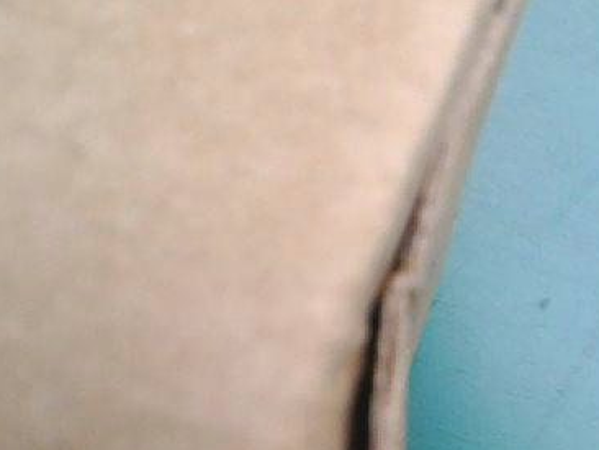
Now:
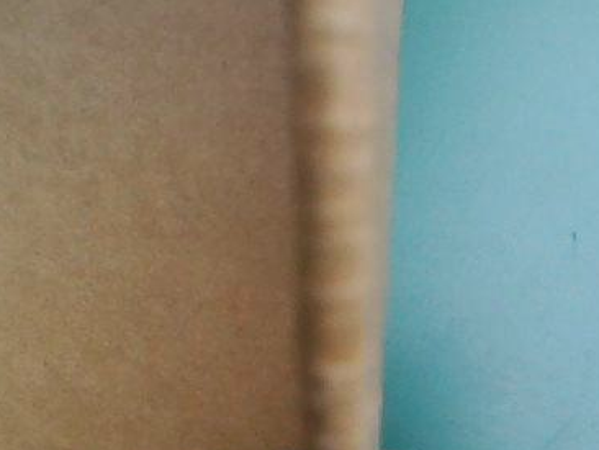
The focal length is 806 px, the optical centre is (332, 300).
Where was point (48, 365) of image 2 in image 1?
out of view
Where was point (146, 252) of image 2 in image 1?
out of view
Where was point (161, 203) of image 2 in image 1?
out of view
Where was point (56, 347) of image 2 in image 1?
out of view
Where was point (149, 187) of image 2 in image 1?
out of view
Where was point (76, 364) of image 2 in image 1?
out of view
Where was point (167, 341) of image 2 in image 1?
out of view
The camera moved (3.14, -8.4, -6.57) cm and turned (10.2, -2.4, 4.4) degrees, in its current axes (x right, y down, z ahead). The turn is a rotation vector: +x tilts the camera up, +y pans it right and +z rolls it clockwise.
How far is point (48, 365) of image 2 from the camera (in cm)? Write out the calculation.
Same point in image 1: out of view, so can't triangulate
Depth by eye ≈ 20.1 cm
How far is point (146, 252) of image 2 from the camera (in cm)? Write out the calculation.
Same point in image 1: out of view, so can't triangulate
Depth by eye ≈ 19.8 cm
